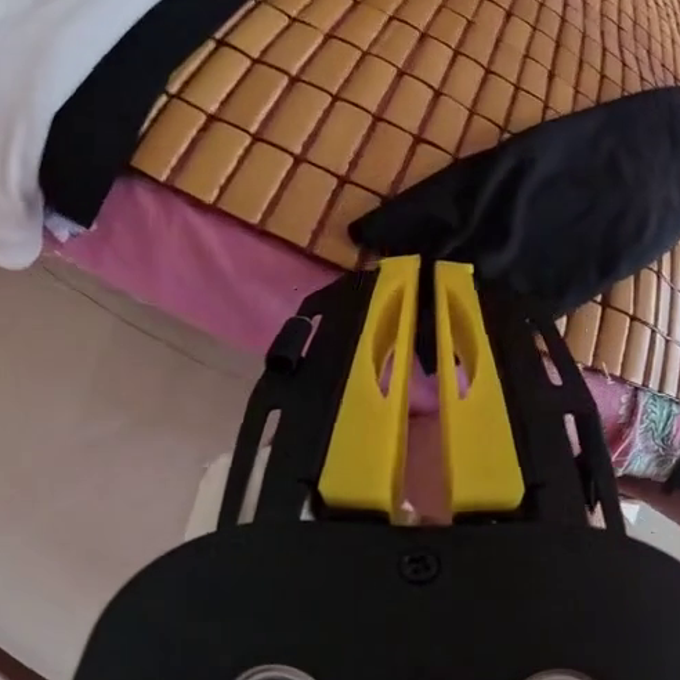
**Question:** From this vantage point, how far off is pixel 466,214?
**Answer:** Approximately 16.8 cm.

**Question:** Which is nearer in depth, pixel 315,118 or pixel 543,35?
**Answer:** Pixel 315,118 is the nearer one.

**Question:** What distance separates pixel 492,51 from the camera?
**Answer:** It's 18.8 cm away.

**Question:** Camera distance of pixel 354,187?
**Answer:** 17.0 cm, roughly.

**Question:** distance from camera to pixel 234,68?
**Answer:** Maybe 15.9 cm.

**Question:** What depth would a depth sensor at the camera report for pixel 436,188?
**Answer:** That's 16.8 cm.

